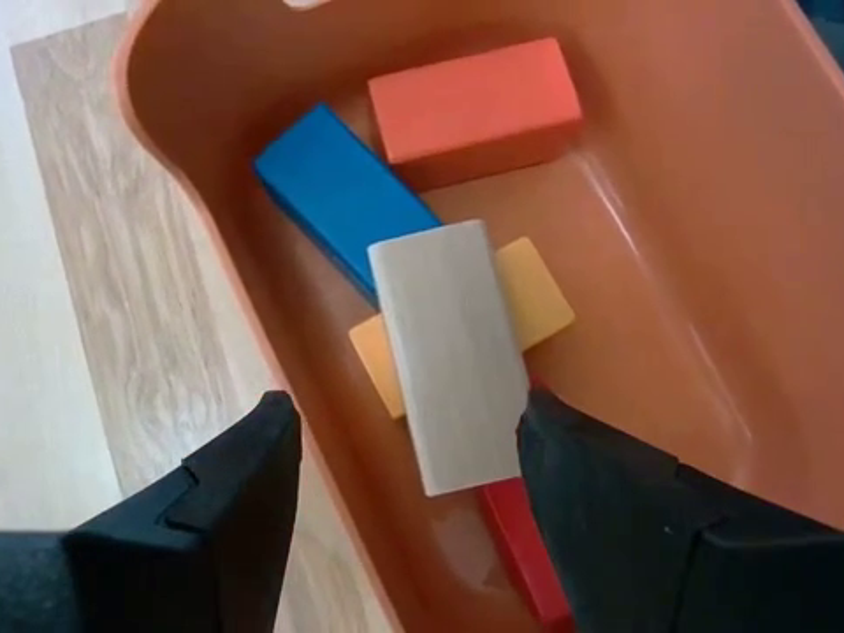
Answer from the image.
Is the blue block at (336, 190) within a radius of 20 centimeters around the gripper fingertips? Yes
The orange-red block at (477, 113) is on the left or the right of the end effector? right
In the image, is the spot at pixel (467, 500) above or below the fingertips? Below
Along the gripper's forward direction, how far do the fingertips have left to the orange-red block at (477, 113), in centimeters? 8.7
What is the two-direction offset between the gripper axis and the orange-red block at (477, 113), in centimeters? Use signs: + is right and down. [2.7, -5.6]
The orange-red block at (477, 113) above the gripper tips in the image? Yes
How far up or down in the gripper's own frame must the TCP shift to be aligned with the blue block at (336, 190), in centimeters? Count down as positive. -3.4
